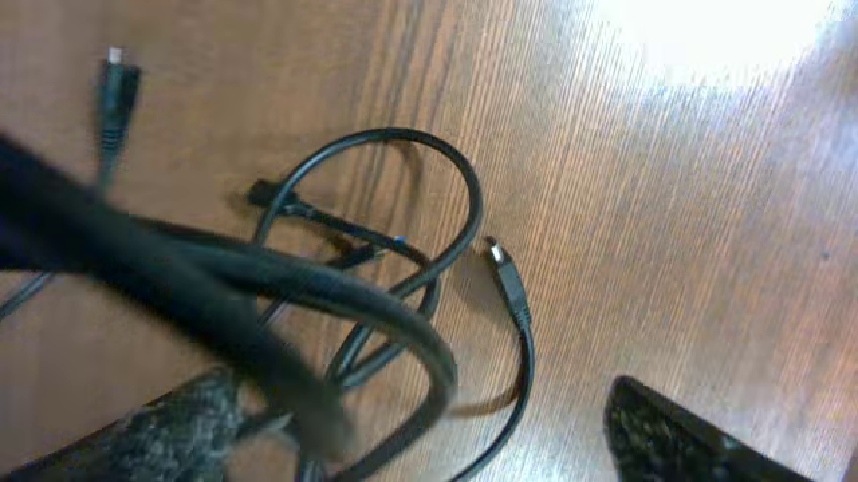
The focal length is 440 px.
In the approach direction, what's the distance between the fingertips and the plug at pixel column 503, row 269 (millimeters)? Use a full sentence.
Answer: In the pointing direction, the distance still to close between the jaws and the plug at pixel column 503, row 269 is 124 millimeters.
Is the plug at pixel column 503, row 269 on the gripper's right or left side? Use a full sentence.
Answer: Relative to my fingers, the plug at pixel column 503, row 269 is on my right.
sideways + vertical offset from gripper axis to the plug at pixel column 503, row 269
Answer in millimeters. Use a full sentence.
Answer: Aligning the claw with the plug at pixel column 503, row 269 in the end effector's frame takes 38 millimeters right and 39 millimeters down.
